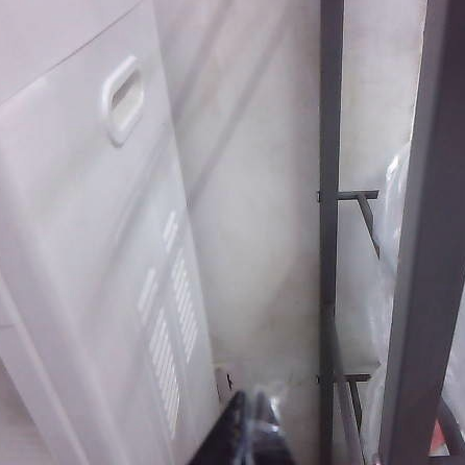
**From the tips of the fingers, how far forward along the approach axis is the grey metal rack at (451,215)? Report lengths in metres. Leave out the unit.**
0.057

**Should the TCP slide left or right to align with the grey metal rack at (451,215)?**
right

